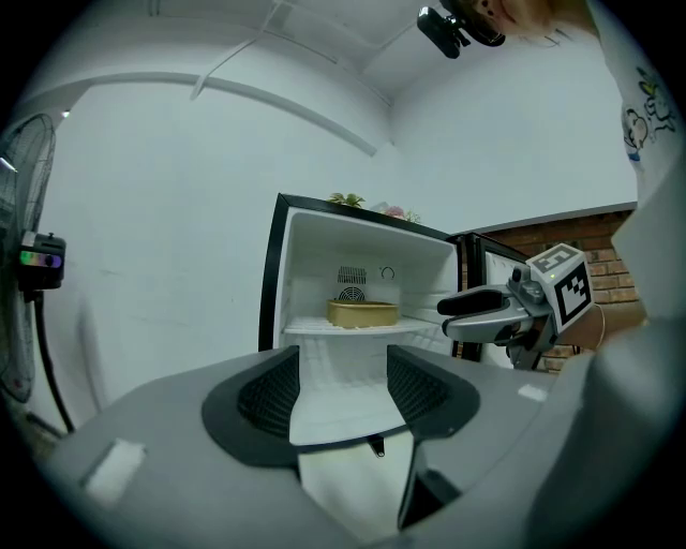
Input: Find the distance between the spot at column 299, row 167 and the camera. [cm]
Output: About 72.7 cm
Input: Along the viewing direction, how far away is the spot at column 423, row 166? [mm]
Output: About 883 mm
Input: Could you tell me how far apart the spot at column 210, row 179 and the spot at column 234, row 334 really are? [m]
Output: About 0.635 m
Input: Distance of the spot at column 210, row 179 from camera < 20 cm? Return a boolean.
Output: False
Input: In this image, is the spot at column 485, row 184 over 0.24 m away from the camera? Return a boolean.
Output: True
